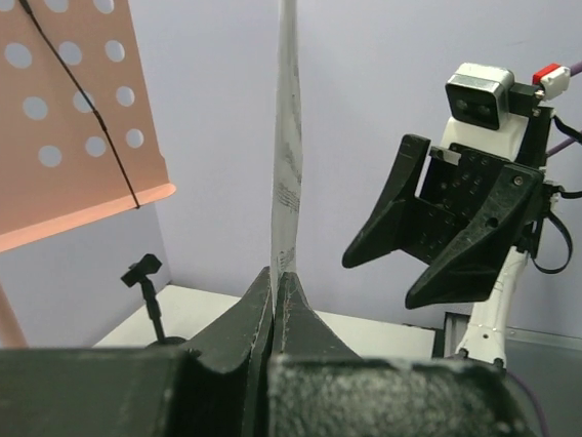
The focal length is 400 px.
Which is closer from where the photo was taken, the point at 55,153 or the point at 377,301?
the point at 55,153

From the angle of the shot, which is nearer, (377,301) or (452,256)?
(452,256)

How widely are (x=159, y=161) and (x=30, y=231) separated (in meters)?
0.15

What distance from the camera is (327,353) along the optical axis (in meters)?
0.07

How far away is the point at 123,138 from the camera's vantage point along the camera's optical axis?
16.51 inches

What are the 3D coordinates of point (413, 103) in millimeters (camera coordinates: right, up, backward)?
(222, 209, -734)

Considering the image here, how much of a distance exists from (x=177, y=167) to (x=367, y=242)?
2.500ft

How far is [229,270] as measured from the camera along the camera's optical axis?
3.436 ft

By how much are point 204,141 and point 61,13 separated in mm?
569

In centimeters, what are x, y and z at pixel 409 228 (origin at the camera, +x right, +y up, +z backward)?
(10.1, -0.8, -34.3)

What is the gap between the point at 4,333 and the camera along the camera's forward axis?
1.323 feet

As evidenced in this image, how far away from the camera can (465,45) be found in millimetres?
670

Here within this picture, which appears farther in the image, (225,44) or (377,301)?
(377,301)

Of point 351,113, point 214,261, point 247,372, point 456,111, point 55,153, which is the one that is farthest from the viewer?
point 214,261

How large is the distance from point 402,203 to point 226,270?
2.580 ft

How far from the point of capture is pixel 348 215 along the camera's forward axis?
86.7 cm

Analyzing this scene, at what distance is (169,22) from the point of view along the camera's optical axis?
2.771 ft

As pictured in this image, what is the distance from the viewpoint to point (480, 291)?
0.29 metres

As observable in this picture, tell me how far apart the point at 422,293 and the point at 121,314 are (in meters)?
0.88

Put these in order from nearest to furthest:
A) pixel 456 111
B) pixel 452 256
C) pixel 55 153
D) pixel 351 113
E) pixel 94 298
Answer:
pixel 452 256 < pixel 456 111 < pixel 55 153 < pixel 351 113 < pixel 94 298

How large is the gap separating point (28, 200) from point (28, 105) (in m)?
0.08

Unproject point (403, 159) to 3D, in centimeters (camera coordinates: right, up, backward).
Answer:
(9.0, 4.7, -32.4)

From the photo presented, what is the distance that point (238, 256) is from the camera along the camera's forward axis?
1019 mm
